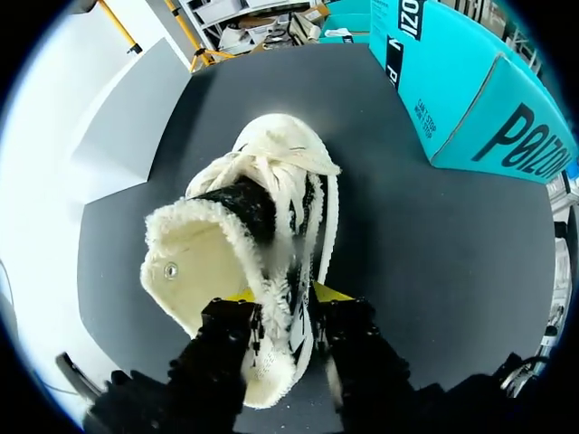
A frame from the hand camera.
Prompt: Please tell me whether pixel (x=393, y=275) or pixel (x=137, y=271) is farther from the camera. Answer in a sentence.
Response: It would be pixel (x=137, y=271).

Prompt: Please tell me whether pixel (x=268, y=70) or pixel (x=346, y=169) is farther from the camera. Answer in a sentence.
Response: It would be pixel (x=268, y=70).

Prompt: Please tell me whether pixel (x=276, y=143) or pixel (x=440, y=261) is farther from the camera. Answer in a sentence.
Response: It would be pixel (x=440, y=261).

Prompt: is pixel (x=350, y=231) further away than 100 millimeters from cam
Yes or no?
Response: Yes

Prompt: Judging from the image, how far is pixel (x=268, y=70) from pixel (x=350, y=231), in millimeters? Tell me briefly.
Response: roughly 295 millimeters

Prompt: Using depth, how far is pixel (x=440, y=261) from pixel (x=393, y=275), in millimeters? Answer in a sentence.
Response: It comes to 54 millimeters.

